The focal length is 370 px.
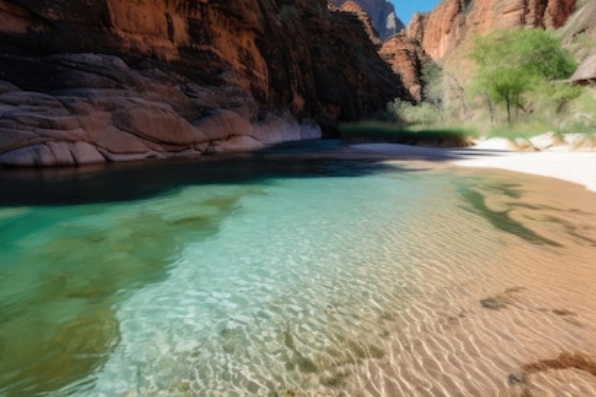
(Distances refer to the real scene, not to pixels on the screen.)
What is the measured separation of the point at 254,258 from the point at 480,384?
1755 millimetres

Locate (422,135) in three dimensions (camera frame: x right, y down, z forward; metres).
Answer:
(6.21, -3.26, 18.68)

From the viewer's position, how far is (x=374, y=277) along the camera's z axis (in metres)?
2.63

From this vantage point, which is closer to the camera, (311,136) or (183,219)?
(183,219)

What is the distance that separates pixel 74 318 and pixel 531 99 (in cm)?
2003

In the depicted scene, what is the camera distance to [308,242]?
11.0 ft

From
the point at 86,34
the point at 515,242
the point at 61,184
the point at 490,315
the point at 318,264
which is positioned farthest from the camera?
the point at 86,34

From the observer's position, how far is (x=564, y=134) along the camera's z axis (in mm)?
11715

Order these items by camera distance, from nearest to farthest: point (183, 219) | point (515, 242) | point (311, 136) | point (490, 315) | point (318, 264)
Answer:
1. point (490, 315)
2. point (318, 264)
3. point (515, 242)
4. point (183, 219)
5. point (311, 136)

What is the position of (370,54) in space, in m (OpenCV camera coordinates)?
(7.77, -15.82, 39.21)

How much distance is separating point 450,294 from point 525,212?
9.03 feet

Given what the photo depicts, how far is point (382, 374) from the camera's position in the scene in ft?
5.39

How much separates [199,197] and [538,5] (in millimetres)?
45599

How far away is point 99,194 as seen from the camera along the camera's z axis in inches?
199

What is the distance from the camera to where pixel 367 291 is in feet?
7.89

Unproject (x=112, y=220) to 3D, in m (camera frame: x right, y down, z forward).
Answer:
(-1.98, 0.22, 3.86)

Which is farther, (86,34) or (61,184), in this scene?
(86,34)

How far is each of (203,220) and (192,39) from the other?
43.2 ft

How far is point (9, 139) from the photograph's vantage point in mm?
6845

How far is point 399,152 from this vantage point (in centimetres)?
1378

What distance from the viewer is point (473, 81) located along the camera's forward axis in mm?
19245

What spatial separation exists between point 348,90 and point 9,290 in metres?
30.4

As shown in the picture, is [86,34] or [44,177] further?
[86,34]
